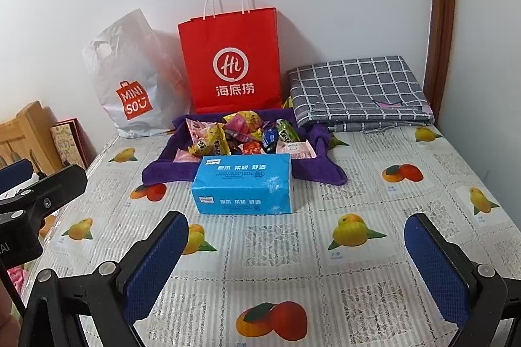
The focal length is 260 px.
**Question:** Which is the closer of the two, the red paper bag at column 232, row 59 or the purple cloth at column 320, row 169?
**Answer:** purple cloth

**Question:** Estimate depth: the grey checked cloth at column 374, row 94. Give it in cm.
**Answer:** 64.1

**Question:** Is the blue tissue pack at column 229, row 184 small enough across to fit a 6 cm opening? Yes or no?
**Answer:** No.

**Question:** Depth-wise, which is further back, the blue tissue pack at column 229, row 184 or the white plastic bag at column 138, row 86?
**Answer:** white plastic bag

